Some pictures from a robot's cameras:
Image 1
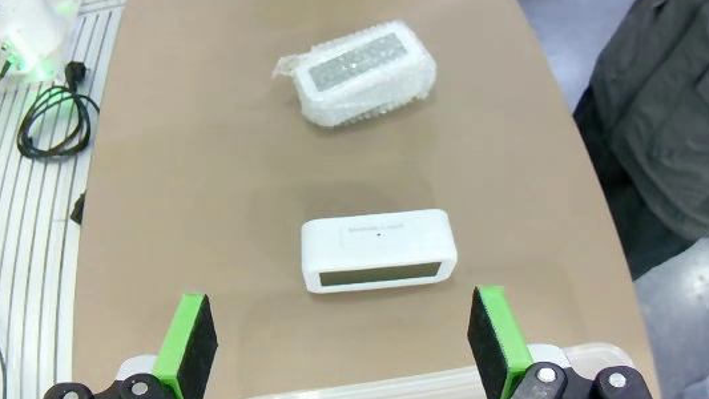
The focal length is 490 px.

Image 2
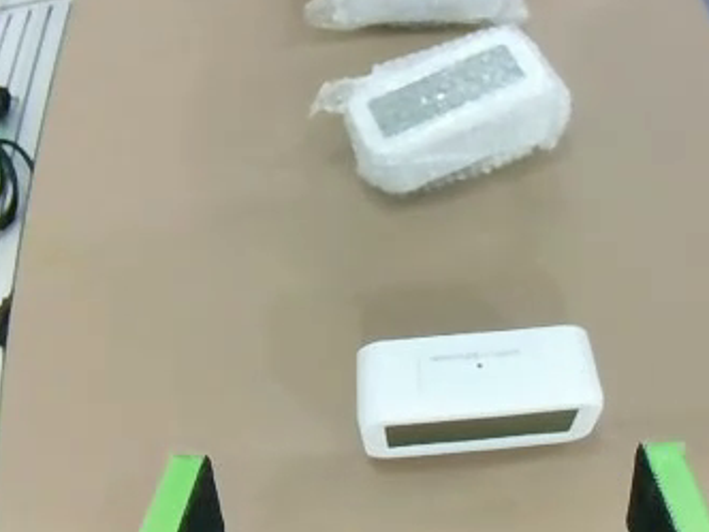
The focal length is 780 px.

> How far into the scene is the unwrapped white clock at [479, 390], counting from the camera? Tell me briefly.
411 millimeters or so.
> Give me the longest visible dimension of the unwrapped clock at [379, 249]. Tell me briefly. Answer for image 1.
131 millimeters.
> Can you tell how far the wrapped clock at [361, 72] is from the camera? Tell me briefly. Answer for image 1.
Close to 518 millimeters.
